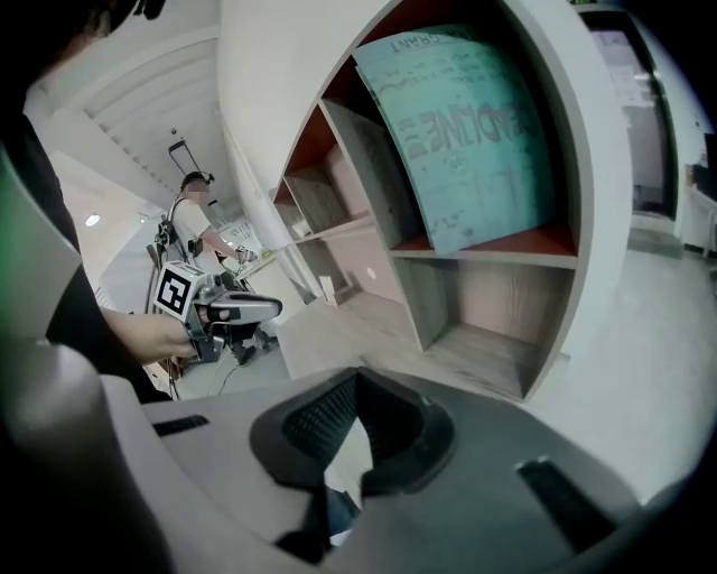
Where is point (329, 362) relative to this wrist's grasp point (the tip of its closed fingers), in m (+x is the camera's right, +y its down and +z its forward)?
(-0.084, 0.188, 0.389)

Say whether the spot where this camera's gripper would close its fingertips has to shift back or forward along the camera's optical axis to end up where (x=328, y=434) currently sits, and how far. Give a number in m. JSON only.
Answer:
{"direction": "back", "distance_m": 0.035}

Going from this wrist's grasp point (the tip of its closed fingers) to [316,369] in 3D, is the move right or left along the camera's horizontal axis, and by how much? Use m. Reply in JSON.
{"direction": "left", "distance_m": 0.127}

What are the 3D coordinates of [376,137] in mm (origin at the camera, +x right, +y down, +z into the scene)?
(30, -249, 230)

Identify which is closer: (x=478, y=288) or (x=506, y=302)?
(x=506, y=302)

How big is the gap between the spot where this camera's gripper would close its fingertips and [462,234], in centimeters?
17.6

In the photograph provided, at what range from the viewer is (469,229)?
0.536 feet

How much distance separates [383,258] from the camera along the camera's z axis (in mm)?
537

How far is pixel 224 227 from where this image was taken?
3.981 m

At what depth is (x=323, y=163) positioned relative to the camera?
0.465 meters

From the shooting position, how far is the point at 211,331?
0.665 ft

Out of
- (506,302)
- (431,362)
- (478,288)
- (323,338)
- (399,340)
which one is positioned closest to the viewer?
(506,302)

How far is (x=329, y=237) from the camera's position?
0.721 metres

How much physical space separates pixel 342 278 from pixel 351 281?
74 mm

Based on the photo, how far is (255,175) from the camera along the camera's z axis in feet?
3.744

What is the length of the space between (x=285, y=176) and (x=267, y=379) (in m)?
1.448

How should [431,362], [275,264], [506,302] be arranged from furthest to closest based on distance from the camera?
[275,264]
[431,362]
[506,302]

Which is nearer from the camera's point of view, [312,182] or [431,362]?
[431,362]

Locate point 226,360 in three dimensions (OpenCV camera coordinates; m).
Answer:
(-1.659, 0.944, 1.699)

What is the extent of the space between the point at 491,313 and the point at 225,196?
515.3 centimetres

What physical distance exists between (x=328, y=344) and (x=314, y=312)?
29.6 cm

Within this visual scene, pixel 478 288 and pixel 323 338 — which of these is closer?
pixel 478 288

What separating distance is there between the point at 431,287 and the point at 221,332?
0.419 m

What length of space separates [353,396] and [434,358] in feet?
1.134

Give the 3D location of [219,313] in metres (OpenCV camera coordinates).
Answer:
(-0.203, 0.041, 0.202)

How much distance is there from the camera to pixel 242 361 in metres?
1.554

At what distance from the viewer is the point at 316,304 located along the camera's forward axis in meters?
0.893
